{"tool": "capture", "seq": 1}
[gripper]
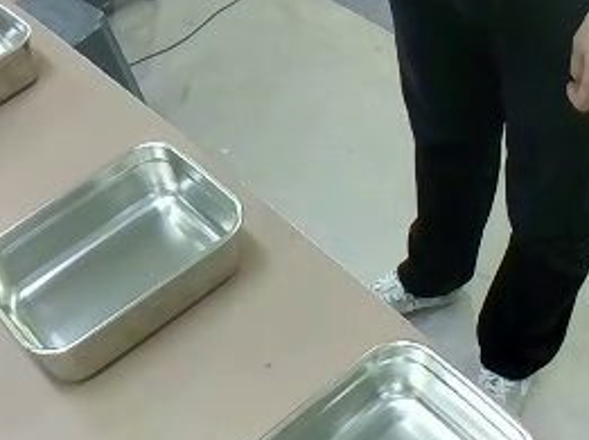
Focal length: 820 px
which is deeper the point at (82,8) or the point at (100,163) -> Between the point at (82,8) and the point at (100,163), the one lying at greater depth is the point at (82,8).
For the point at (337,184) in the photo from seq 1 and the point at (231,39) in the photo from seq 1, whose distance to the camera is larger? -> Of the pair the point at (337,184) in the photo from seq 1 and the point at (231,39) in the photo from seq 1, the one farther out is the point at (231,39) in the photo from seq 1.
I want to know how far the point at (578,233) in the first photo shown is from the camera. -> Measured from the camera, the point at (578,233) in the first photo shown is 1.16 metres away.
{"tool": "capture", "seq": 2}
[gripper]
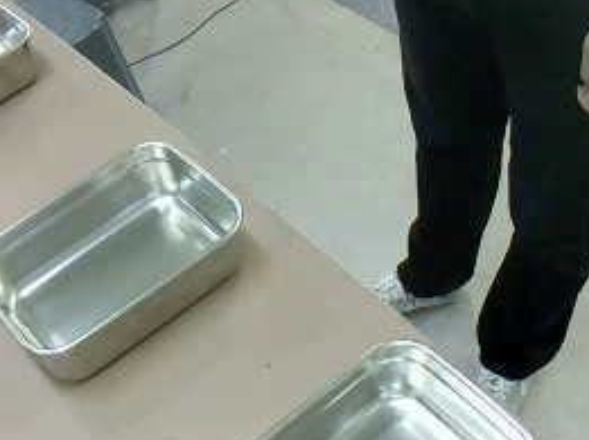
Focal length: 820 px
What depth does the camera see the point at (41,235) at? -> In this image, the depth of the point at (41,235) is roughly 0.60 metres.
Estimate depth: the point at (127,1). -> The camera is separated from the point at (127,1) by 2.52 metres.
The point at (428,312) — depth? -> The estimated depth of the point at (428,312) from the camera is 1.67 metres.
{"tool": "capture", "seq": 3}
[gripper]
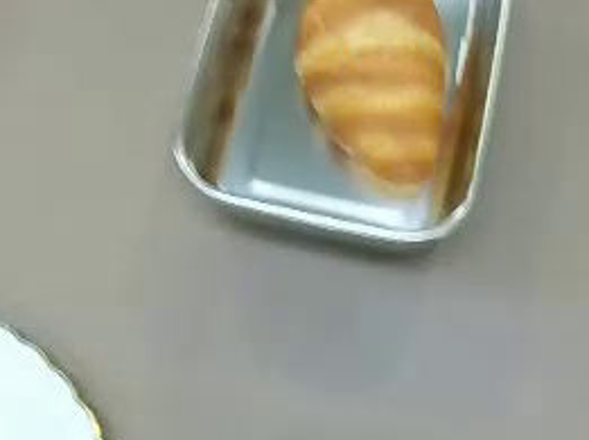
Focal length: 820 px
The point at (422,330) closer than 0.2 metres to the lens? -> No
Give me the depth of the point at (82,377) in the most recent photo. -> From the lens, the point at (82,377) in the most recent photo is about 0.36 metres away.
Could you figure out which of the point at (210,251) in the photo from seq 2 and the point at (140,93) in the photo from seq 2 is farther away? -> As for the point at (210,251) in the photo from seq 2 and the point at (140,93) in the photo from seq 2, the farther away is the point at (140,93) in the photo from seq 2.
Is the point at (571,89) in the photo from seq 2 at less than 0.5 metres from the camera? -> No
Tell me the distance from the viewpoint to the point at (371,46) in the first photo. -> The scene depth at the point at (371,46) in the first photo is 2.28 metres.
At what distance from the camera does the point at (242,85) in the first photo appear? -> The depth of the point at (242,85) in the first photo is 2.21 metres.
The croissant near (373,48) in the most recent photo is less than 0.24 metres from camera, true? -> No
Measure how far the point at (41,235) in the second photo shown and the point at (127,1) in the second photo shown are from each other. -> Measured in 3D, the distance from the point at (41,235) in the second photo shown to the point at (127,1) in the second photo shown is 2.08 metres.
